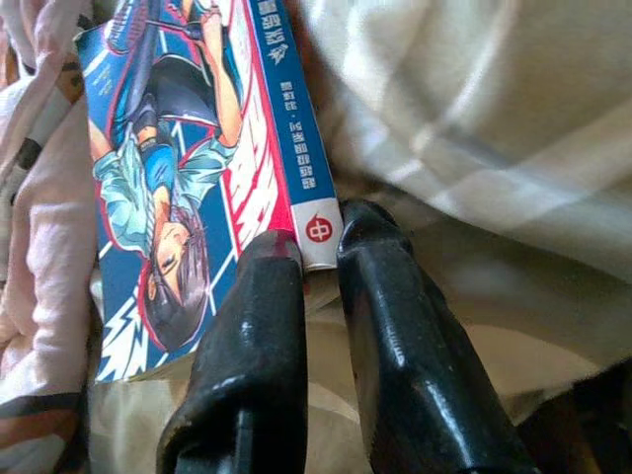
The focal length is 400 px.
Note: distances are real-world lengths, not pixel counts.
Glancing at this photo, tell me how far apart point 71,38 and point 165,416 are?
242mm

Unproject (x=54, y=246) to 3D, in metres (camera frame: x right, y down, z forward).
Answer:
(-0.163, 0.009, 0.247)

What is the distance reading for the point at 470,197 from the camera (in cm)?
8.0

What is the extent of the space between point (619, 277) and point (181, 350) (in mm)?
138

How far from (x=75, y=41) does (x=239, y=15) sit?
0.173m

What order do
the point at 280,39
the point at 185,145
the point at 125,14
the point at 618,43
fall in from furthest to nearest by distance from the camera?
the point at 125,14 > the point at 185,145 > the point at 280,39 > the point at 618,43

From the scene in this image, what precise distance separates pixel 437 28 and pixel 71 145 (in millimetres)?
252

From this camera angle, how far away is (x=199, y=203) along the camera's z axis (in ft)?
0.522

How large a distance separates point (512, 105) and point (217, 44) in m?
0.119

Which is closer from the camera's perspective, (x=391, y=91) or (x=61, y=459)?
(x=391, y=91)

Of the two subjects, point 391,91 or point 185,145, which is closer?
point 391,91

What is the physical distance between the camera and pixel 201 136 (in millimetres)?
164

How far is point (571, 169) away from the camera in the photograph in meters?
0.071

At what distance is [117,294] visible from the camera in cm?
18.9

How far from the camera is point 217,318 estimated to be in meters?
0.065

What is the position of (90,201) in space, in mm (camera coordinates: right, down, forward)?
(-143, -19, 251)

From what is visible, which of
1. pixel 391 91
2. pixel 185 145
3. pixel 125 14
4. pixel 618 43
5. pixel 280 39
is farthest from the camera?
pixel 125 14

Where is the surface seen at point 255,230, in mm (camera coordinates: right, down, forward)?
(-18, 0, 121)

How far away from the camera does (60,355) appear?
0.234m

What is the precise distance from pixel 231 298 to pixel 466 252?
0.058 metres

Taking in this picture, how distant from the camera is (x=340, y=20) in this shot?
0.294ft

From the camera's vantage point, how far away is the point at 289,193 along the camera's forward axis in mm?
104

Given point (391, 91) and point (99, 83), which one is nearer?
point (391, 91)
